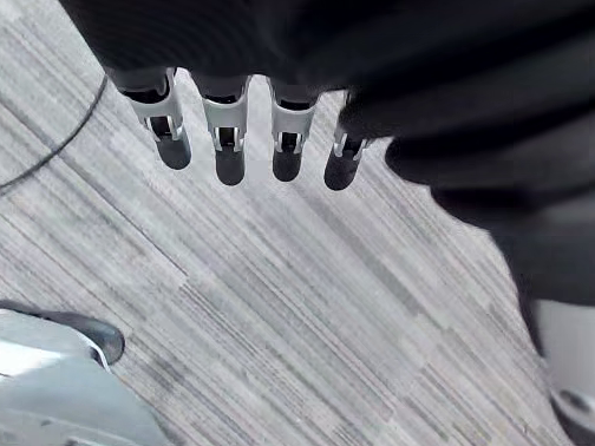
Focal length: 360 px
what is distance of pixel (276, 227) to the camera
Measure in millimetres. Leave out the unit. 642
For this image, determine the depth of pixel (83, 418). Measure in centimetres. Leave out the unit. 24.0
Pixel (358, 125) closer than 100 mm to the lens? Yes
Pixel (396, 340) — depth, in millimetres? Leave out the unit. 693
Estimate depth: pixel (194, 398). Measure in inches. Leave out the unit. 21.5
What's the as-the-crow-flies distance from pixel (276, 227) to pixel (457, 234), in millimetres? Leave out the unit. 424
